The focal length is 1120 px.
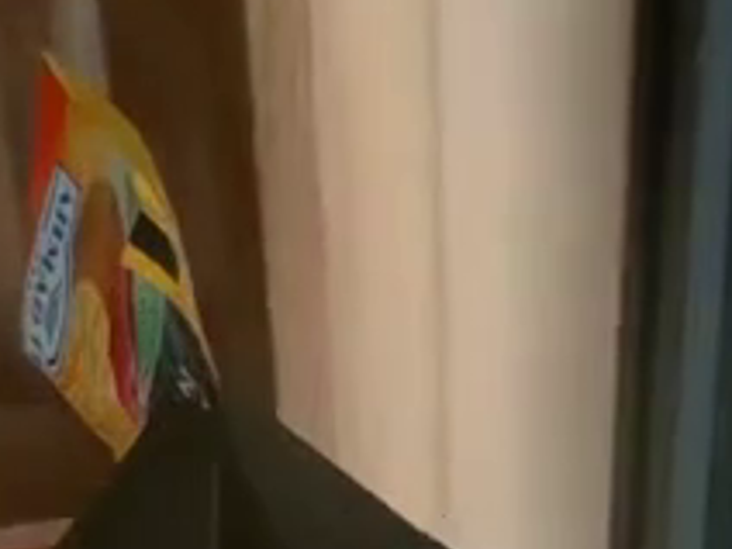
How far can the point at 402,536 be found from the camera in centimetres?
7.9

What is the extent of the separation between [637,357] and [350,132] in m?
0.070

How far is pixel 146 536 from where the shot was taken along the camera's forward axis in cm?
7.4

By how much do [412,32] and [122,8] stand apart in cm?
5.0

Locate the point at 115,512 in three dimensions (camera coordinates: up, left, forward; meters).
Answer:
(-0.017, 0.018, 0.078)

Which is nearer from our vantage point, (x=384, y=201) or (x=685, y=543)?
(x=384, y=201)

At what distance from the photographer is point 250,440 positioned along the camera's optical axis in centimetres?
9.5

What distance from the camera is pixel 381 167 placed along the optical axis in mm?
197

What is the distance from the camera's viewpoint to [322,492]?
0.086 meters

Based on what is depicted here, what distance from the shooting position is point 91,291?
0.135 meters

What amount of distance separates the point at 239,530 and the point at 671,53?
0.141m

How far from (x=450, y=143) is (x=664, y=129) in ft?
0.117

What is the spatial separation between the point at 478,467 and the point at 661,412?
0.034 meters

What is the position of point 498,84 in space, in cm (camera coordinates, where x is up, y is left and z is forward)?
(3.2, -2.1, 19.9)

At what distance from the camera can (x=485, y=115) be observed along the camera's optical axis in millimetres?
200

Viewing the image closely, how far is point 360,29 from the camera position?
188 millimetres

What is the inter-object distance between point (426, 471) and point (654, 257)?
5.6 centimetres

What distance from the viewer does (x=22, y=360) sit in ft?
0.594

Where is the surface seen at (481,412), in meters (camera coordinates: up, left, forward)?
(-0.026, -0.020, 0.218)

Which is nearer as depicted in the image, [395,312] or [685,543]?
[395,312]
